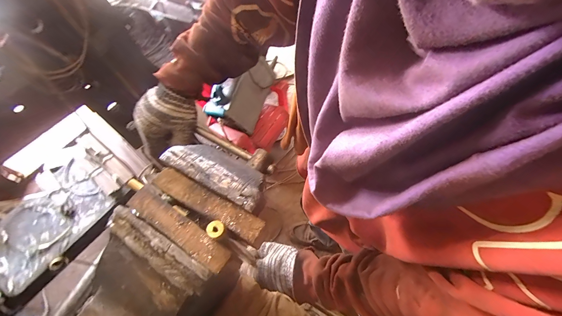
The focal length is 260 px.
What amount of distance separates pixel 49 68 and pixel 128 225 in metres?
0.579

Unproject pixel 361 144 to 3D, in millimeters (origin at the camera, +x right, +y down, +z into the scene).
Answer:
(58, -10, 186)

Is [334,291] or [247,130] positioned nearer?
[334,291]

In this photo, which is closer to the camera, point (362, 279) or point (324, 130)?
point (324, 130)

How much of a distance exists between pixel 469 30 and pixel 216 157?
0.242 metres

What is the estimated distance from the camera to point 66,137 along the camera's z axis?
1395mm

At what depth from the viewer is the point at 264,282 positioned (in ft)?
1.440

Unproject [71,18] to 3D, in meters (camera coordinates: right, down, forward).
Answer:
(-0.493, -0.329, 0.608)

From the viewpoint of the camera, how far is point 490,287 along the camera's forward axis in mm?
210

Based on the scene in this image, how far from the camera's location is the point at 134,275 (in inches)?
9.54

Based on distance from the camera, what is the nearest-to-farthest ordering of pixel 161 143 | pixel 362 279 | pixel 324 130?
pixel 324 130, pixel 362 279, pixel 161 143

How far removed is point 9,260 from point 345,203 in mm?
1171

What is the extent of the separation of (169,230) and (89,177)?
0.971 metres

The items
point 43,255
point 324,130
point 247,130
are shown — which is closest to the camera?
point 324,130

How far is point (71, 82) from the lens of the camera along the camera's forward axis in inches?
26.23

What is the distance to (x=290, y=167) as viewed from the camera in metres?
1.454

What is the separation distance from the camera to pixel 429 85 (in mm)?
144

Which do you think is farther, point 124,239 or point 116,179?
point 116,179

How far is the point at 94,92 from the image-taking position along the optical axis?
2.482ft

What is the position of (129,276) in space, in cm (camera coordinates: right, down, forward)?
(-14.3, 11.1, 24.3)

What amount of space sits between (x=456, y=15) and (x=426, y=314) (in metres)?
0.269

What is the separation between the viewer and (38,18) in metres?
0.539

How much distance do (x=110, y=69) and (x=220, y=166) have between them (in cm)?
72.3
